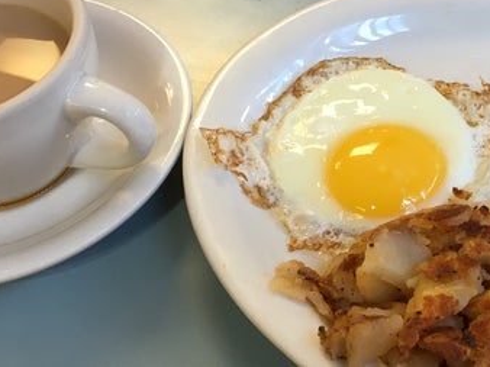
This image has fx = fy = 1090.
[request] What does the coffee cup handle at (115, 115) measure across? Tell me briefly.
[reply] 29 mm
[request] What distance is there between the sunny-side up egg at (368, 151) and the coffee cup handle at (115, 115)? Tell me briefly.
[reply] 83 mm or so.
